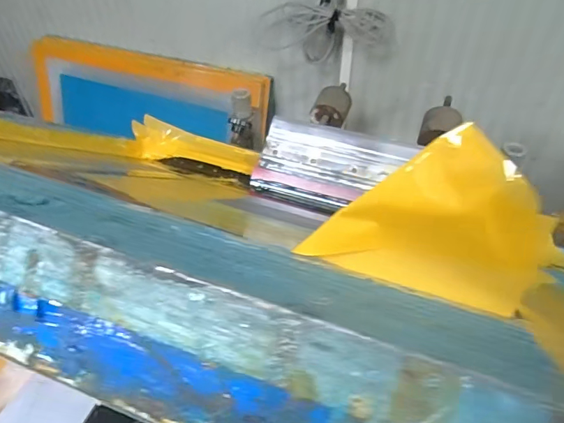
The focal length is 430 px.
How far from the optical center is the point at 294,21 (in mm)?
989

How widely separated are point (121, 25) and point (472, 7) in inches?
39.13

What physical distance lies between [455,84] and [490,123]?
0.131m

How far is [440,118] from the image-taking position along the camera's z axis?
85.8 cm

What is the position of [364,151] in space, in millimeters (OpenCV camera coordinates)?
(134, -98, 694)

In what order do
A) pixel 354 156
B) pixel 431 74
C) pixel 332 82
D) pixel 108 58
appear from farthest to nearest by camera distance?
pixel 108 58 → pixel 332 82 → pixel 431 74 → pixel 354 156

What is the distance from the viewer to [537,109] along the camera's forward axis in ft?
3.196

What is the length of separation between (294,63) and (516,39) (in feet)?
1.709

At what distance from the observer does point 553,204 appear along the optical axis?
41.82 inches

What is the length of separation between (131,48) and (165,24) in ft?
0.579

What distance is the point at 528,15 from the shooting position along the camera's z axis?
0.870m

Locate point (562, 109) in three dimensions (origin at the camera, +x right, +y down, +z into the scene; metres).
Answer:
(0.625, -0.227, 0.955)

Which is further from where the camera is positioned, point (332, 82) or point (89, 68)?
point (89, 68)

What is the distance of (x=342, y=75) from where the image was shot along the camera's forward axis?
3.630 ft

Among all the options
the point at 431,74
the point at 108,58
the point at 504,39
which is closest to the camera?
the point at 504,39

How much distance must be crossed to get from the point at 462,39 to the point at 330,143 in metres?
0.463

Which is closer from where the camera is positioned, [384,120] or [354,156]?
[354,156]

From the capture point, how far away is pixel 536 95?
3.132ft

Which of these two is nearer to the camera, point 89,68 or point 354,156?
point 354,156

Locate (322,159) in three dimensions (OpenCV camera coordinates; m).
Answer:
(0.066, -0.086, 0.707)

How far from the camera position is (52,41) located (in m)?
1.415

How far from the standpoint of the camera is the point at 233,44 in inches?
46.48

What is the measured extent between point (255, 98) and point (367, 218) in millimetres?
1151
